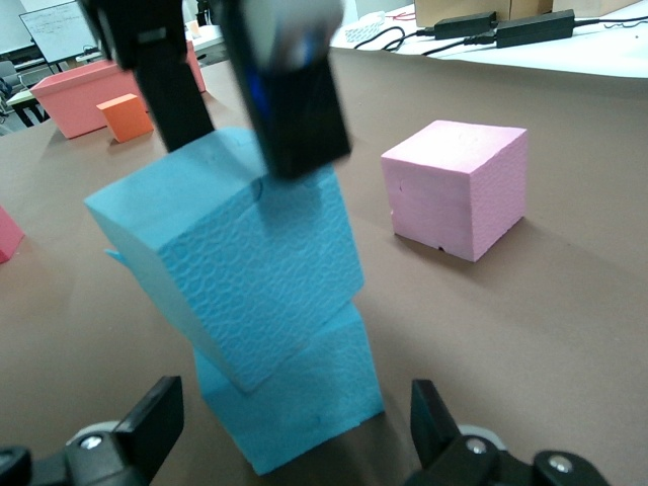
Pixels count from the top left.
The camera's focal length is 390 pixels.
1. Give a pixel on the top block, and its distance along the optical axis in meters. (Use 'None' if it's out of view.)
230,243, 0.11 metres
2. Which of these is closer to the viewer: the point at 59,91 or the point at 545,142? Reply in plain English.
That's the point at 545,142.
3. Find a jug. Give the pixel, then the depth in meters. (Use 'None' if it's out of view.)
None
